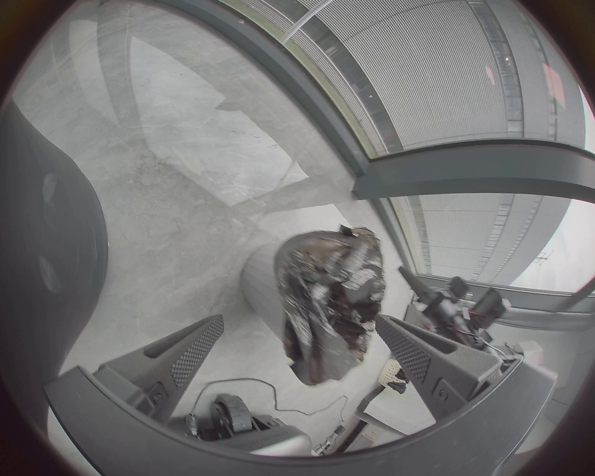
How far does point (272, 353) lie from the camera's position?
0.425 meters

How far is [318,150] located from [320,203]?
0.586ft

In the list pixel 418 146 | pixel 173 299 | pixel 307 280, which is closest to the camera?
pixel 307 280

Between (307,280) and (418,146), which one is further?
(418,146)

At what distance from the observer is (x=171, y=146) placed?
237mm

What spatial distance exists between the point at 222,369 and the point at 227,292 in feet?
0.738

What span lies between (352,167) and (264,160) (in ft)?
1.246

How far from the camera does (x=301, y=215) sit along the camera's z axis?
1.509 feet

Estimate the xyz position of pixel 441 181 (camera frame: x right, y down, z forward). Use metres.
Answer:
(0.426, -0.171, 0.361)

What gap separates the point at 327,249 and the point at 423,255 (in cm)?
138.0

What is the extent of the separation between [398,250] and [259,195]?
105.1 cm

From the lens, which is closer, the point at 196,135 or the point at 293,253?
the point at 293,253

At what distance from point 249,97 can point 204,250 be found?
398 millimetres

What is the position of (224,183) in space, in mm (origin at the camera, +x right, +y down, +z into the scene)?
(-159, -121, 318)

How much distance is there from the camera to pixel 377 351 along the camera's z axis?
3.488ft

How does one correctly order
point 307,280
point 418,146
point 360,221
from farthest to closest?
point 360,221 > point 418,146 > point 307,280

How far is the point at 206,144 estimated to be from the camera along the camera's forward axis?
0.281m

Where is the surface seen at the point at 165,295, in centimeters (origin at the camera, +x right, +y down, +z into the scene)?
(-26.4, 11.3, 25.5)

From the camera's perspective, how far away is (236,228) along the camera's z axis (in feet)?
1.132

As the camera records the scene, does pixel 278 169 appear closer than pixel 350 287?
No

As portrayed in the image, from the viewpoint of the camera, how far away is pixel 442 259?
3.385ft

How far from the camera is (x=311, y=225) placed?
0.486m

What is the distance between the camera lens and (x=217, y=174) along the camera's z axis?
305mm
